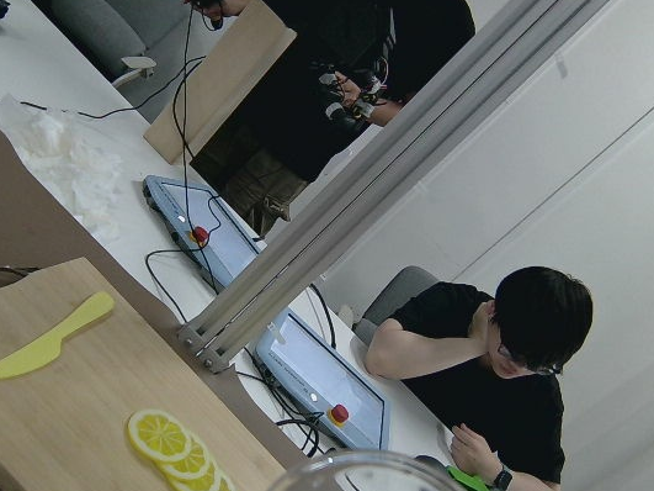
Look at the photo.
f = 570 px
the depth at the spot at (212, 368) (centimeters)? Roughly 63.8 centimeters.
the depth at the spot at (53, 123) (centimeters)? Roughly 86.1 centimeters.
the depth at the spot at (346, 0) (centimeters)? Roughly 113.6 centimeters.
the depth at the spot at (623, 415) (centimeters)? Roughly 248.6 centimeters.
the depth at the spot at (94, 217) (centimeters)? Roughly 86.3 centimeters.
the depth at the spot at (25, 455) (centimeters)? Roughly 39.2 centimeters.
